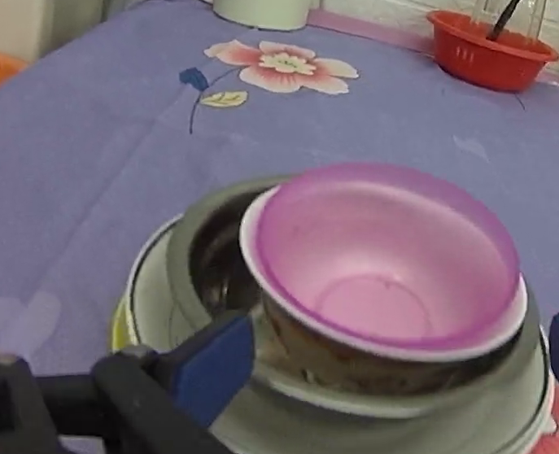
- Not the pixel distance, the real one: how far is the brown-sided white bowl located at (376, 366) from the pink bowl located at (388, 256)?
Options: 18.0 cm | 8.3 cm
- 8.3 cm
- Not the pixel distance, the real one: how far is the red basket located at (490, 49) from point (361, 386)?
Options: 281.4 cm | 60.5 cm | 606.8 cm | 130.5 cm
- 60.5 cm
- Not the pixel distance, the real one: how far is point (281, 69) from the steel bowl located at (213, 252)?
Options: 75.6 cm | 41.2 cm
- 41.2 cm
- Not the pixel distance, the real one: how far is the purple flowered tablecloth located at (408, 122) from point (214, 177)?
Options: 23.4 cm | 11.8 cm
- 23.4 cm
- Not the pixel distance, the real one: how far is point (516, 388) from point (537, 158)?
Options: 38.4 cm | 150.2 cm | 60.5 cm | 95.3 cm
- 38.4 cm
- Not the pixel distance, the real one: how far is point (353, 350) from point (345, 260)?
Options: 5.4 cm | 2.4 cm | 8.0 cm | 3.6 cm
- 8.0 cm
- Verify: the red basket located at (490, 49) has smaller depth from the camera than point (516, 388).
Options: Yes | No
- No
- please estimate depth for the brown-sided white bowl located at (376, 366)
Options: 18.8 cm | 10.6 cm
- 18.8 cm
